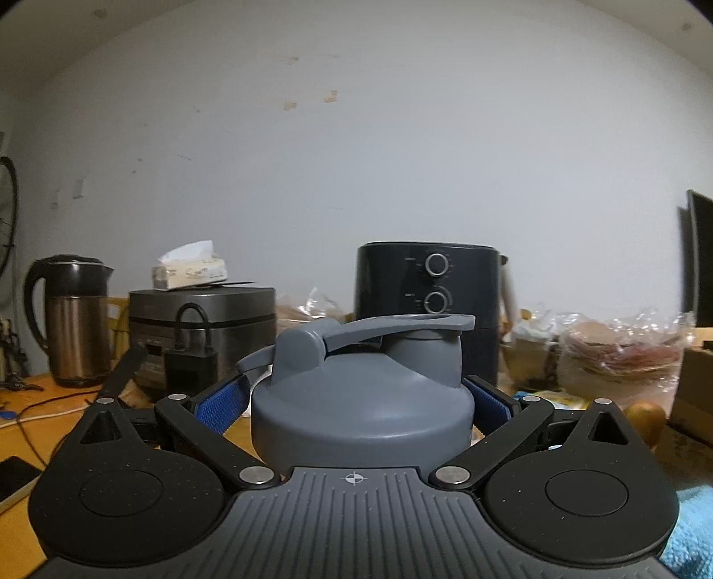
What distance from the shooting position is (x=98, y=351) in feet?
1.804

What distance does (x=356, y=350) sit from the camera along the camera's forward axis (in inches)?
4.63

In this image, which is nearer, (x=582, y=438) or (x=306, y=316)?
(x=582, y=438)

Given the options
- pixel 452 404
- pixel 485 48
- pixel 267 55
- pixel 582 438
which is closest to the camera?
pixel 582 438

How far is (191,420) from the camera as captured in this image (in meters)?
0.081

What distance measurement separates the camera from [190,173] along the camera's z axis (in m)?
1.015

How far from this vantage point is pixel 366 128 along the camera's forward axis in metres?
0.946

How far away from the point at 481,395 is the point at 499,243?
0.924 metres

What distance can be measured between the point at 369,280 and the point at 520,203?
0.666 metres

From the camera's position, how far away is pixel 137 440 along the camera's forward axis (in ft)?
0.216

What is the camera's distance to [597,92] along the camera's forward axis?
2.731 feet

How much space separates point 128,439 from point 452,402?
9.8 cm

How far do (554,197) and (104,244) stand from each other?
168.0 cm

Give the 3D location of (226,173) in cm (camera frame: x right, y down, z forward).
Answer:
(-42.8, -42.9, 100.1)

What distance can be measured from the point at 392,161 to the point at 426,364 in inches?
37.35

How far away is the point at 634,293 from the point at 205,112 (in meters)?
1.698

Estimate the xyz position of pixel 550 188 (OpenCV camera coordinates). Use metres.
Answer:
(0.633, -0.361, 0.892)

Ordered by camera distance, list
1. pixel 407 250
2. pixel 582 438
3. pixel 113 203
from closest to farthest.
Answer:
1. pixel 582 438
2. pixel 407 250
3. pixel 113 203

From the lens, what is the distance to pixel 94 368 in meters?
0.538

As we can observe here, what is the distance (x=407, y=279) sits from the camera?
504 millimetres

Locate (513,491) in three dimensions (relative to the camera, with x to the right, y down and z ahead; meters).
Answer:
(0.031, 0.038, 0.052)

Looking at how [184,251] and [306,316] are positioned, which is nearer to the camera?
[184,251]
